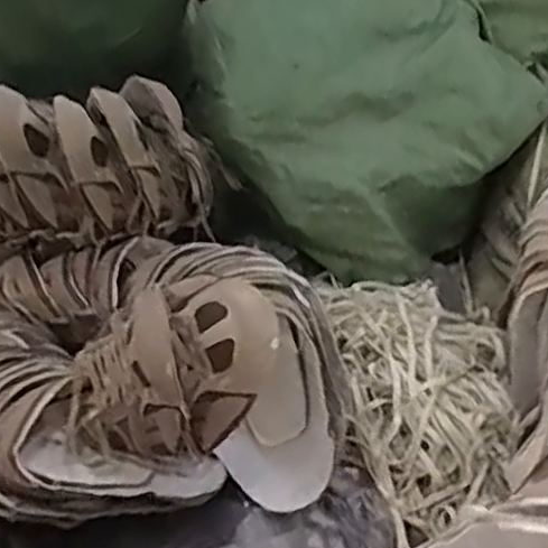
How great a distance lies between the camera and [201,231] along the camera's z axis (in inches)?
42.87

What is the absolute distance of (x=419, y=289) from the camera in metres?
1.011

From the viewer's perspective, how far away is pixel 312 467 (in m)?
0.782

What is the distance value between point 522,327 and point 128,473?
46.3 centimetres

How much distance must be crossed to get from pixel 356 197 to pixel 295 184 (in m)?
0.093

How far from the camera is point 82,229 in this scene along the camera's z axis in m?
0.980

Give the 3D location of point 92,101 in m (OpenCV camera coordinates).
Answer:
(-0.214, -0.204, 0.935)

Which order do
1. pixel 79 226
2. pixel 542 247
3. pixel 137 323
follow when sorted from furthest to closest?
pixel 79 226 → pixel 542 247 → pixel 137 323

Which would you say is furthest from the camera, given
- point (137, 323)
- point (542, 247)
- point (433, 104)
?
point (433, 104)

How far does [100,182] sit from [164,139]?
0.130 meters

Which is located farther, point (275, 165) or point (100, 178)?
point (275, 165)

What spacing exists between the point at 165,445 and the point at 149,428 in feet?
0.075

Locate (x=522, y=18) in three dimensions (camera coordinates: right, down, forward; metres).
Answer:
(0.419, -0.430, 1.305)

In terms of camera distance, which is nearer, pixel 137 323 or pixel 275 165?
pixel 137 323

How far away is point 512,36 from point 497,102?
0.235 metres

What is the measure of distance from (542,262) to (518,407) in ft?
0.562

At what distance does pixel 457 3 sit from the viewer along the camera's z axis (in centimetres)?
119.6

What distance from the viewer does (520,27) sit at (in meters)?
1.309

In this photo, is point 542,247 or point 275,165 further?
point 275,165

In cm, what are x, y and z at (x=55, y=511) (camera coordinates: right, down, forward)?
(-20.4, 22.2, 73.8)

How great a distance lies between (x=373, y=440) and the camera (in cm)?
84.5

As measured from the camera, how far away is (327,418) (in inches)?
31.52

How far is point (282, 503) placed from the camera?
30.48 inches
